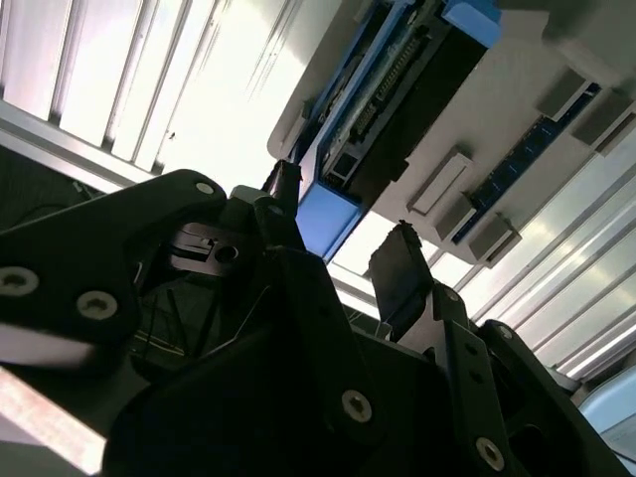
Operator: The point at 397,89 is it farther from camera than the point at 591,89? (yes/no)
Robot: No
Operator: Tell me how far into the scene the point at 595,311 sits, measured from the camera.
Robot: 37.2 centimetres
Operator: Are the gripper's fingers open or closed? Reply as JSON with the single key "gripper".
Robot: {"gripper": "open"}
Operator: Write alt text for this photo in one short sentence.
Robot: A black robot gripper reaches toward a blue part with exposed electronics above a ribbed metal surface.
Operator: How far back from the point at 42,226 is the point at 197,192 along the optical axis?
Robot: 3.0 centimetres
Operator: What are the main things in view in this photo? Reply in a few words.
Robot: Black gripper, grey fixture, blue part with electronics, ribbed metal surface
